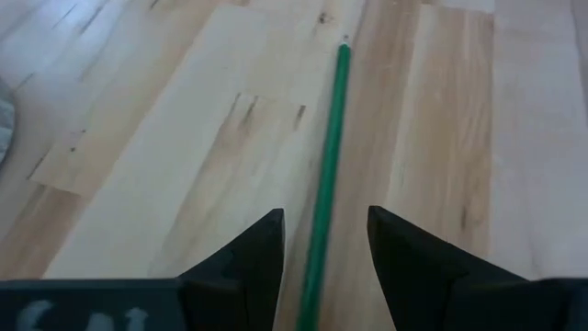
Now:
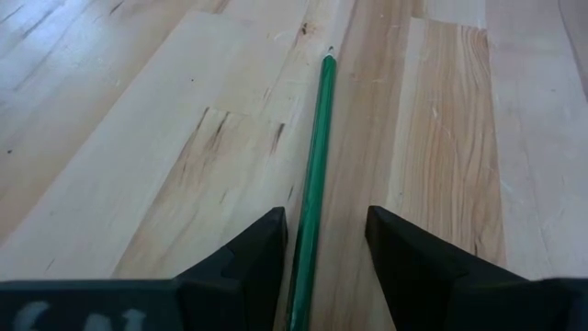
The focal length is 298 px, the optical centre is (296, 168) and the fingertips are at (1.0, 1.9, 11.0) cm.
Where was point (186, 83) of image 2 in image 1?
[221, 70]
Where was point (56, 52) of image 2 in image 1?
[109, 47]
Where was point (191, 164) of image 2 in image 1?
[227, 144]
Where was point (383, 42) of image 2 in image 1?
[394, 29]
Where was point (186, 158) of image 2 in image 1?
[222, 139]
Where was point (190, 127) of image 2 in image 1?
[225, 110]
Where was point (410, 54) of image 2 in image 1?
[418, 40]
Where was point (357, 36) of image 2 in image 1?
[369, 27]
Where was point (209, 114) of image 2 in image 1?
[240, 99]
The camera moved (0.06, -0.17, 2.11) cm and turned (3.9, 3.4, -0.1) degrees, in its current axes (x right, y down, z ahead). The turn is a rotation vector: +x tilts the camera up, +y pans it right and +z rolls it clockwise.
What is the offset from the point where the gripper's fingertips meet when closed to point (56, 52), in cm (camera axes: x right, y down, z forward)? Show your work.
Match in image 1: (109, 47)
Lens distortion: small
With the camera's turn undone = (109, 47) rotated by (-3.9, -3.4, 0.1) degrees = (89, 65)
Parallax in x = 89 - 56 = 33 px
Pixels from centre = 89 - 296 = -207 px
Depth = (focal length * move right - pixels from centre * move ahead) / parallax = (298 * 0.06 - (-207) * 2.11) / 33 = (17.88 - (-436.77)) / 33 = 454.65 / 33 = 13.8 cm
Right of the camera ≈ -11.3 cm
Down from the camera ≈ -5.4 cm
Offset = (right, down, depth) - fingertips = (-11.3, -5.4, 13.8) - (1.0, 1.9, 11.0) = (-12.3, -7.3, 2.8) cm
If I closed now, would that point be between the fingertips? no
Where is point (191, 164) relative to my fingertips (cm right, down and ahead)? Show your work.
Match in image 1: (227, 144)
Lens distortion: small
With the camera's turn undone = (227, 144) rotated by (-3.9, -3.4, 0.1) degrees = (208, 164)
Parallax in x = 208 - 191 = 17 px
Pixels from centre = 208 - 296 = -88 px
Depth = (focal length * move right - pixels from centre * move ahead) / parallax = (298 * 0.06 - (-88) * 2.11) / 17 = (17.88 - (-185.68)) / 17 = 203.56 / 17 = 12.0 cm
Right of the camera = (x - centre x) * depth / focal length = (191 - 296) * 12.0 / 298 = -4.2 cm
Down from the camera = (y - centre y) * depth / focal length = (164 - 168) * 12.0 / 298 = -0.2 cm
Offset = (right, down, depth) - fingertips = (-4.2, -0.2, 12.0) - (1.0, 1.9, 11.0) = (-5.2, -2.1, 1.0) cm
If I closed now, would that point be between the fingertips? no
